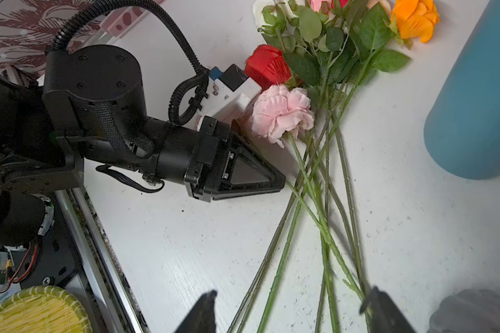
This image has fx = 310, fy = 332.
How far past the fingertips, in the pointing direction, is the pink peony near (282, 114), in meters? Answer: Close to 0.278m.
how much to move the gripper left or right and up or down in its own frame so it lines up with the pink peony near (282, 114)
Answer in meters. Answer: The gripper should go 0.009m left and 0.065m down.
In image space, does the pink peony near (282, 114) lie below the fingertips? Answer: No.
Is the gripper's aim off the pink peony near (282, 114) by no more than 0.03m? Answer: no
